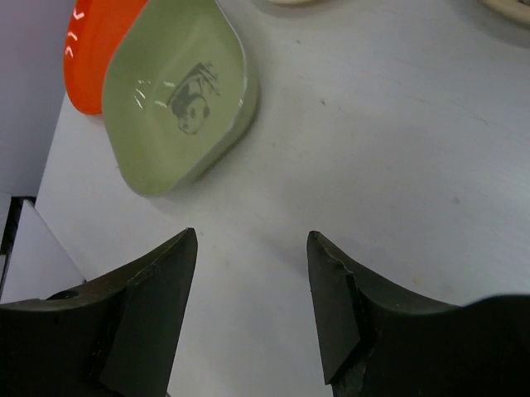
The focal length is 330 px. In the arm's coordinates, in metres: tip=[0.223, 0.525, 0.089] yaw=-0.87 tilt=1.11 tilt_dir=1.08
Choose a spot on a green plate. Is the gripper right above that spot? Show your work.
Green plate: at (178, 92)
Going straight down, the gripper lands at: (315, 239)
Error right in the image ≈ -0.125 m
Error up in the image ≈ 0.123 m
Image right, in the arm's axes = (cos(yaw), sin(yaw)) = (cos(-0.87), sin(-0.87)) = (0.645, -0.764)
Image up, in the arm's axes = (-sin(yaw), cos(yaw)) = (0.764, 0.645)
Move = error right × image right + error up × image up = -0.125 × (0.645, -0.764) + 0.123 × (0.764, 0.645) = (0.013, 0.175) m
Goal = tip + move = (0.223, 0.525) + (0.013, 0.175) = (0.236, 0.700) m
Length of the move = √(0.013² + 0.175²) = 0.175 m
Lined up (within 0.02 m)? 0.175 ≥ 0.02, so no
